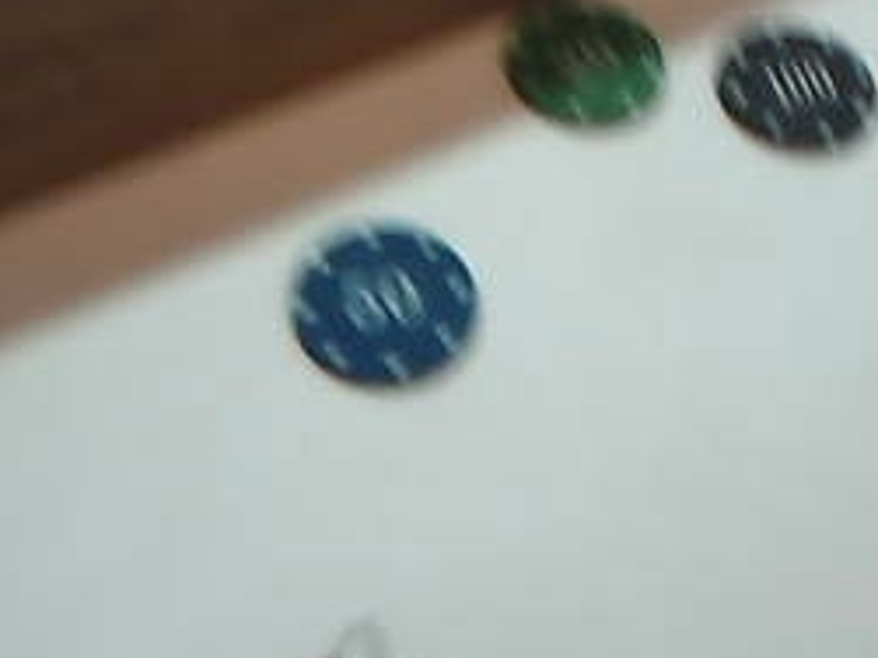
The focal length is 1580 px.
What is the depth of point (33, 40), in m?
0.304
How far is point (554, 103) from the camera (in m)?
0.364
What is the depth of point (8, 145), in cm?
31.8
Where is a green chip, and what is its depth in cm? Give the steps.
Pixel: (585, 61)
Edges: (509, 45), (662, 83)
Apparent size = sqrt((662 - 509)^2 + (83 - 45)^2) = 158 px
True size ≈ 3.7 cm
Depth = focal length * true size / apparent size = 1580 * 3.7 / 158 = 37.0 cm
